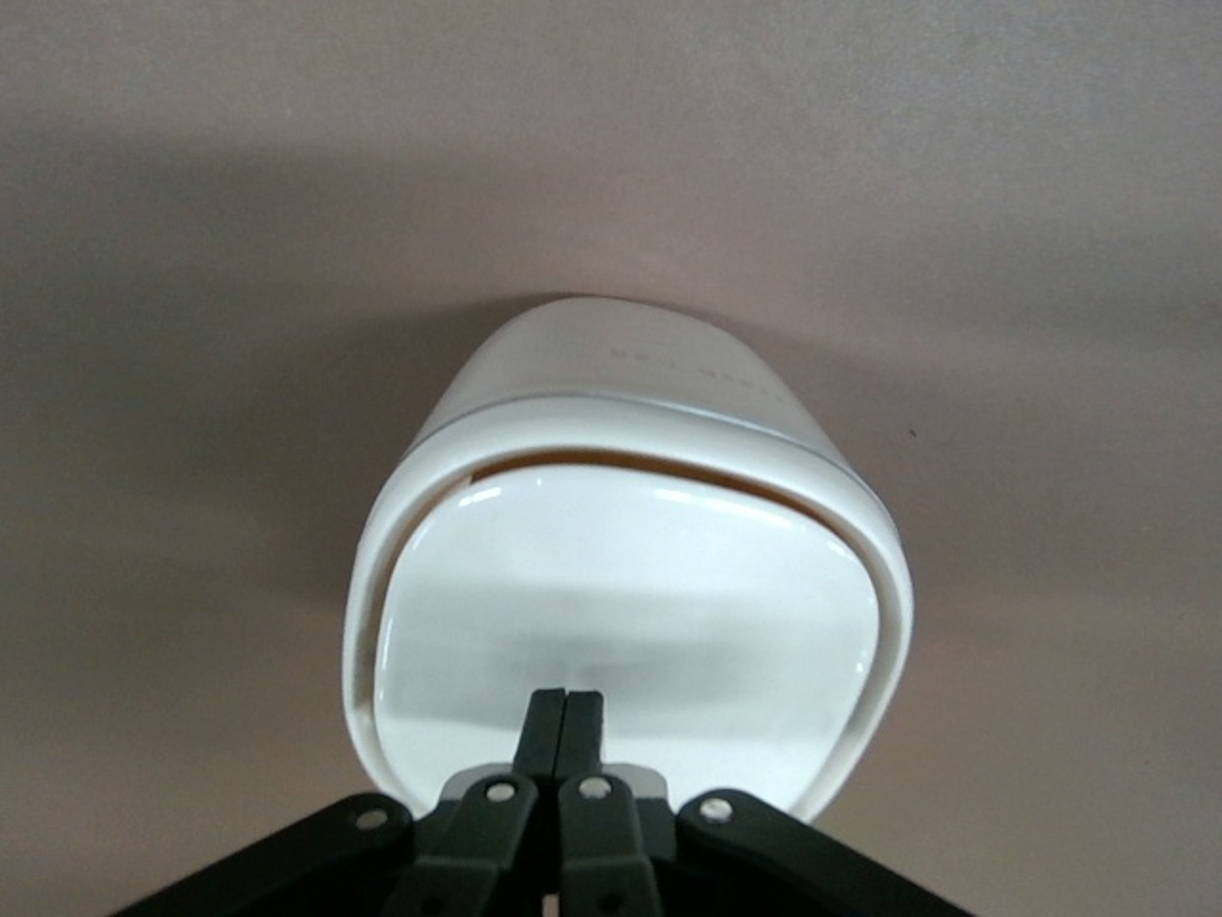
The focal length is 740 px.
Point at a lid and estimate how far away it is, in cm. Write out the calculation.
Location: (701, 602)
Opposite edges: (376, 637), (876, 635)
Size in pixels = √((876 - 376)² + (637 - 635)²) = 500 px
Actual size ≈ 10.8 cm
Depth = focal length · actual size / size in pixels = 740 · 10.8 / 500 = 16.0 cm
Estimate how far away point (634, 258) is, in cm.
25.6
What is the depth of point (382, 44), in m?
0.227
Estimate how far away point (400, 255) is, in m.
0.255
